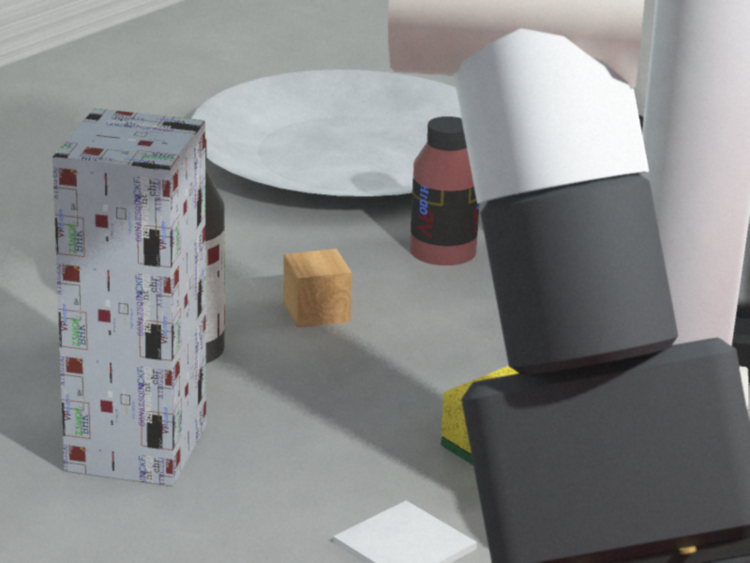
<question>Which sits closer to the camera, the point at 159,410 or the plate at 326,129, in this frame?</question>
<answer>point at 159,410</answer>
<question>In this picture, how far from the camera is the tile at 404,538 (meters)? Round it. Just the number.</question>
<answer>1.2</answer>
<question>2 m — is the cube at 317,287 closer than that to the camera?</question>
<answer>Yes</answer>
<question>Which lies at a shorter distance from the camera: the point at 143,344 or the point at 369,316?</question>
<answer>point at 143,344</answer>
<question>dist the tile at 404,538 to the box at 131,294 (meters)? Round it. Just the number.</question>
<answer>0.2</answer>
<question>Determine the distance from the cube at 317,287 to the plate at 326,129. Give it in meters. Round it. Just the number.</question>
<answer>0.3</answer>
